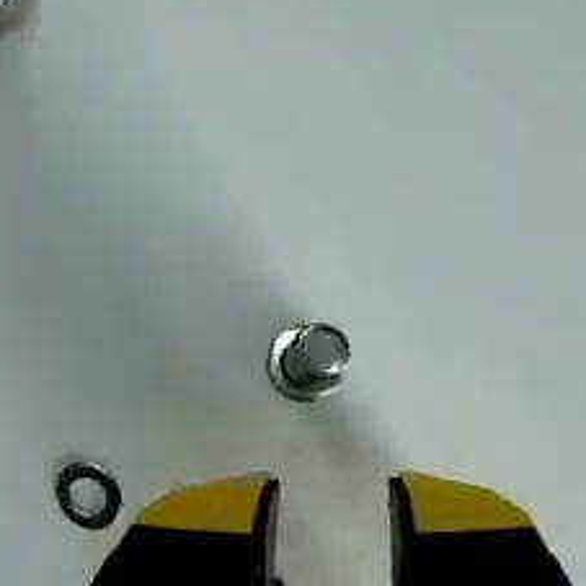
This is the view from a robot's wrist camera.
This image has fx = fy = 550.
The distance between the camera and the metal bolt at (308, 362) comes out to fourteen centimetres.
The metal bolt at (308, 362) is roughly two centimetres across.
